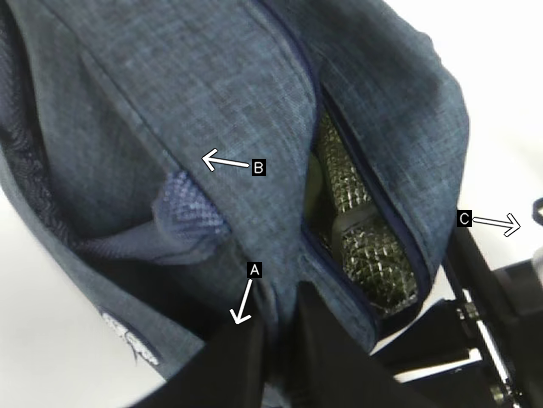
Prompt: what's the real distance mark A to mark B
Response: 39 millimeters

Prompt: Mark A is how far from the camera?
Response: 92 millimeters

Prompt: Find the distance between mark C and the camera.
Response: 345 millimeters

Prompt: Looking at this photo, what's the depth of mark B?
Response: 103 millimeters

